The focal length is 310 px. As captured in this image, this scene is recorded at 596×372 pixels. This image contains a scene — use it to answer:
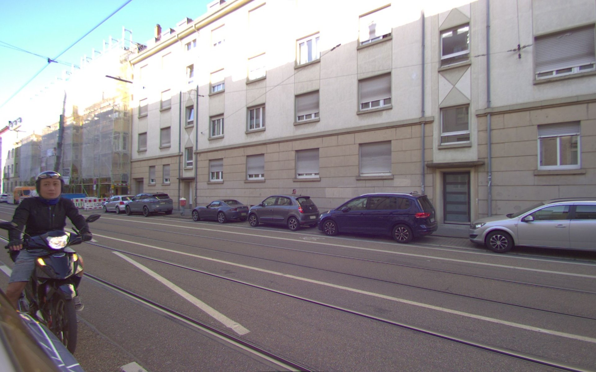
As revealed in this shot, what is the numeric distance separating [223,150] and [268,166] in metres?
4.53

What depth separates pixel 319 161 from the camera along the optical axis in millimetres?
17140

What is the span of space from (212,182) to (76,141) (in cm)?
2811

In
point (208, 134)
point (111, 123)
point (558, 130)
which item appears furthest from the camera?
point (111, 123)

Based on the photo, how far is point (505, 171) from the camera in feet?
38.8

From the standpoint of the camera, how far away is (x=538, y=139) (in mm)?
11272

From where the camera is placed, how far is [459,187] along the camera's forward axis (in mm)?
13285

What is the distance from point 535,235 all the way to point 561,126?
5411 millimetres

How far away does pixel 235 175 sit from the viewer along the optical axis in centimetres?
2143

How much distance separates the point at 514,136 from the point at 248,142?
1456cm

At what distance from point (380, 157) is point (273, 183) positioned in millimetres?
6876

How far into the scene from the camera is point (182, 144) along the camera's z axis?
25.7 meters

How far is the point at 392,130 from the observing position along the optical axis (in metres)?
14.6

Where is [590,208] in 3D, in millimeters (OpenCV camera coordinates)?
(7260, 563, 7574)

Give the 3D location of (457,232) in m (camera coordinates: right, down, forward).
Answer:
(6.27, 1.78, 11.86)

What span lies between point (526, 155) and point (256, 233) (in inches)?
413

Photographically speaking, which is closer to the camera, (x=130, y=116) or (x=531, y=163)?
(x=531, y=163)

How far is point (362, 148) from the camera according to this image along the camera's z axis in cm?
1571

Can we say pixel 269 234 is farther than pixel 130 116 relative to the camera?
No

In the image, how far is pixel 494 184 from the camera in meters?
12.0

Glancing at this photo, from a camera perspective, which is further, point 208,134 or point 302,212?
point 208,134

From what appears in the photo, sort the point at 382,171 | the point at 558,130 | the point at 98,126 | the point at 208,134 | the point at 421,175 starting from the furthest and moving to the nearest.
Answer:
the point at 98,126
the point at 208,134
the point at 382,171
the point at 421,175
the point at 558,130

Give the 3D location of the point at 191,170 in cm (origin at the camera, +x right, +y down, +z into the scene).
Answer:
(-820, -115, 2479)
